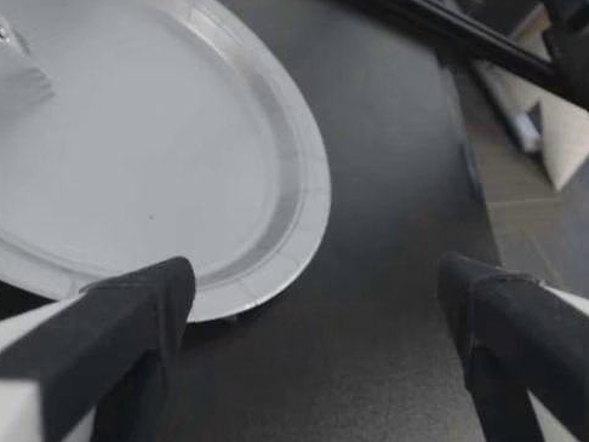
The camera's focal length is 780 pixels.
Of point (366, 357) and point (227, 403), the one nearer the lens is point (227, 403).
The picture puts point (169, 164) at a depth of 393 mm.
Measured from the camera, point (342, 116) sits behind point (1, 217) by 175 mm.
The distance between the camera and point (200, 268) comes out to 365 mm.
